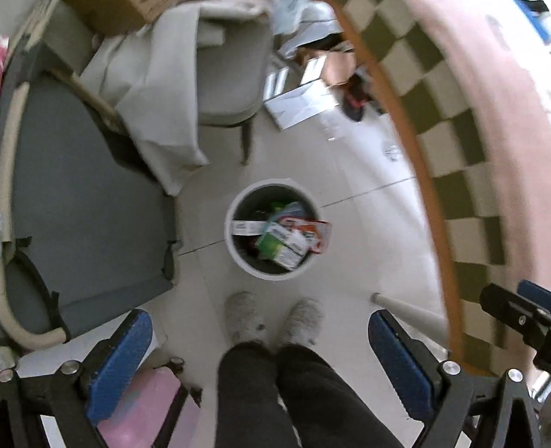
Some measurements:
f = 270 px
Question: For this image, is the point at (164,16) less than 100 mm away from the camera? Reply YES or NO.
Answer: NO

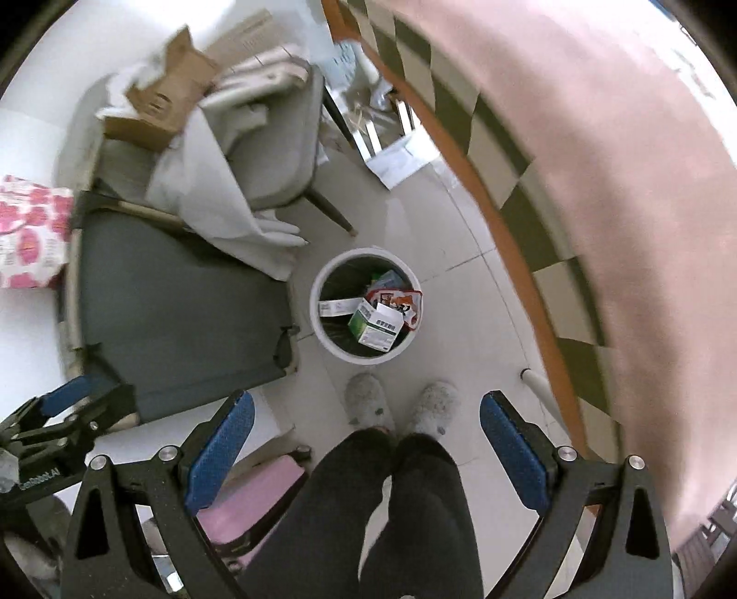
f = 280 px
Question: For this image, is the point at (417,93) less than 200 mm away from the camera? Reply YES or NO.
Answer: NO

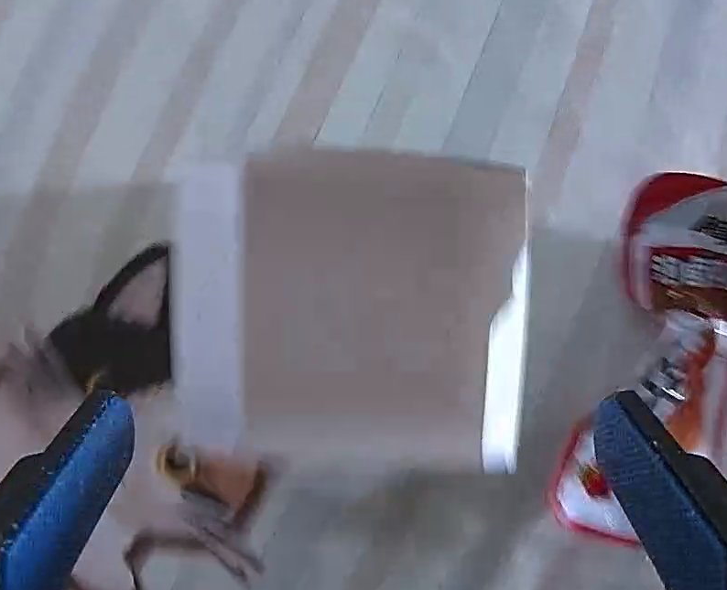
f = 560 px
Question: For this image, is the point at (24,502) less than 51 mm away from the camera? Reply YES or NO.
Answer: NO

